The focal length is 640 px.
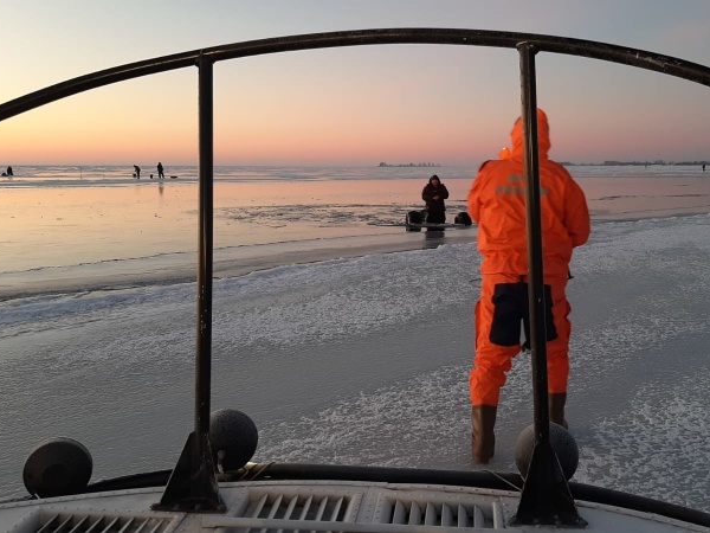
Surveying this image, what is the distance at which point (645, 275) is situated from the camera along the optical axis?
765cm

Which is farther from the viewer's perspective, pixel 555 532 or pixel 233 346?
pixel 233 346

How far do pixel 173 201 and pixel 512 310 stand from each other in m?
22.2

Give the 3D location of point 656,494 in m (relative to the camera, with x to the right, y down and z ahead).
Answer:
(1.23, 0.93, 2.53)

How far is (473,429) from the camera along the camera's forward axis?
2.96m

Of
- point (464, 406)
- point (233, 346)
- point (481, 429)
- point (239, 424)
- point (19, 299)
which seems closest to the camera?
point (239, 424)

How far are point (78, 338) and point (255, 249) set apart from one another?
622 centimetres

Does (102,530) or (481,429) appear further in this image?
(481,429)

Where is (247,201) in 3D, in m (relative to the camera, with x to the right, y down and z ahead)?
(-4.13, -2.50, 25.14)

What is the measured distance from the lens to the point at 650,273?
7.81 metres

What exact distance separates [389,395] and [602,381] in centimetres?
138

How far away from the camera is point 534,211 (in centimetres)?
147

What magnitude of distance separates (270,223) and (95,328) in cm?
1101

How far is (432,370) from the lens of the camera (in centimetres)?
426

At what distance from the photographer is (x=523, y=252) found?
2.83 metres

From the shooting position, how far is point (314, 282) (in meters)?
7.64

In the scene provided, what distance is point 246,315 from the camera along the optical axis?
239 inches

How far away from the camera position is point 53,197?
84.6ft

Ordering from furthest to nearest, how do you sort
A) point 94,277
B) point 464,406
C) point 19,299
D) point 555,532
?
point 94,277
point 19,299
point 464,406
point 555,532

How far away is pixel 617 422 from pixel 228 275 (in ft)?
20.5

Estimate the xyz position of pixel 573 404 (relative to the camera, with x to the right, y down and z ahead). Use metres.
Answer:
(1.27, 0.80, 3.63)

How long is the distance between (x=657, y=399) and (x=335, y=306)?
3361 millimetres
